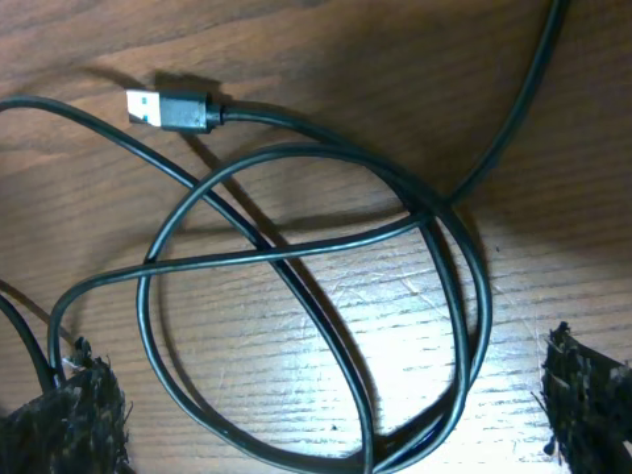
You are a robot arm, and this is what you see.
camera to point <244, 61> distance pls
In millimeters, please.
around 152 mm
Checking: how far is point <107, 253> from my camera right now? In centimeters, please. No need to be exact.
around 18 cm
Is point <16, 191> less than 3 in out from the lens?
no
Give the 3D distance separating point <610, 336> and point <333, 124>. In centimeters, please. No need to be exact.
around 11 cm
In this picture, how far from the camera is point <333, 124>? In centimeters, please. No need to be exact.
around 15 cm
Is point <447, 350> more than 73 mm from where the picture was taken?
yes
